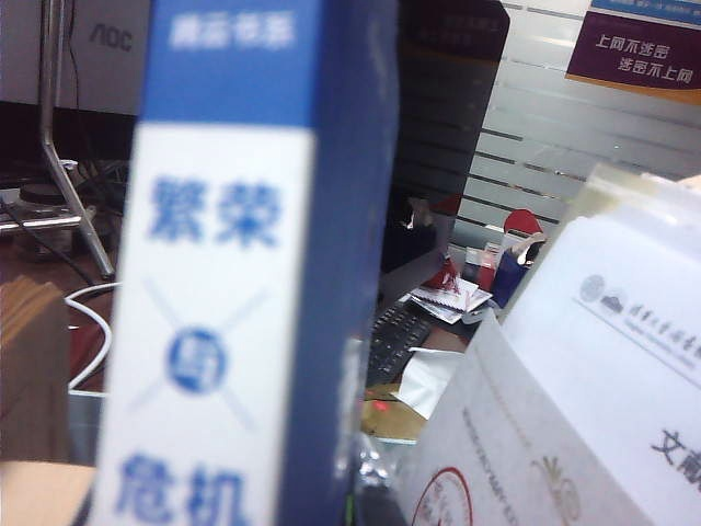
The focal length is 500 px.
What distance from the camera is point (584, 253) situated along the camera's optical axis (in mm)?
181

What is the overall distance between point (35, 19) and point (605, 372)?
0.810 m

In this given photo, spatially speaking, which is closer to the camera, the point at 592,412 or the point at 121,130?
the point at 592,412

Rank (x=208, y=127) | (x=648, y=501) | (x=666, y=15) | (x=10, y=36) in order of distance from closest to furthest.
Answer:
(x=208, y=127), (x=648, y=501), (x=10, y=36), (x=666, y=15)

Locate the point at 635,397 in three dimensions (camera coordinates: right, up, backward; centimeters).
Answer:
(7.8, -3.8, -14.1)

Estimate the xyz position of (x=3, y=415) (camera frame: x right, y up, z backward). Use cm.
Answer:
(-9.4, -4.0, -13.1)

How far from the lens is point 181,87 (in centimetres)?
5.5

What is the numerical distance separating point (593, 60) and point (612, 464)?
1616 mm

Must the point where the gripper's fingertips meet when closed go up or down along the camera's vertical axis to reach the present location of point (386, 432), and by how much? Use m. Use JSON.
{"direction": "down", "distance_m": 0.102}

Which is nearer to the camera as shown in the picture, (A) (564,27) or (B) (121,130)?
(B) (121,130)

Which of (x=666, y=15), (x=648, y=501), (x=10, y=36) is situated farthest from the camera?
(x=666, y=15)

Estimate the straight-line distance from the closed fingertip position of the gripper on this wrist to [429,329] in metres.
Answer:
0.772

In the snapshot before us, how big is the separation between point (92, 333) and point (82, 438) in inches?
16.92

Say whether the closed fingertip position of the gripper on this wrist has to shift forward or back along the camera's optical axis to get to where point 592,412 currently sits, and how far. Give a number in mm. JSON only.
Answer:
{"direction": "forward", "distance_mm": 56}

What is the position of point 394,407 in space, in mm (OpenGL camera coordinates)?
(32, -129, -450)

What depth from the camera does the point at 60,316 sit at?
0.537ft

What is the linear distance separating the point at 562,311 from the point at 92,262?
755 millimetres

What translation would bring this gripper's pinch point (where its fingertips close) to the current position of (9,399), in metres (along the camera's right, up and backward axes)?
(-0.085, 0.002, -0.039)

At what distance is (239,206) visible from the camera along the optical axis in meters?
0.056

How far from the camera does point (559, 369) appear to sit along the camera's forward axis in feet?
0.550

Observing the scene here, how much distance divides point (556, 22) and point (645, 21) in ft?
0.790

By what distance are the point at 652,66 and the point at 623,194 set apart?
5.187 feet

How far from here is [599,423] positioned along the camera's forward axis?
0.482ft

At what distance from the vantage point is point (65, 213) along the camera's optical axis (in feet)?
2.405

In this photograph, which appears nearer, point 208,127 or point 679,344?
point 208,127

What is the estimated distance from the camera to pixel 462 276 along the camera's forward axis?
1.149m

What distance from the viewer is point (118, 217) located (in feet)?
2.901
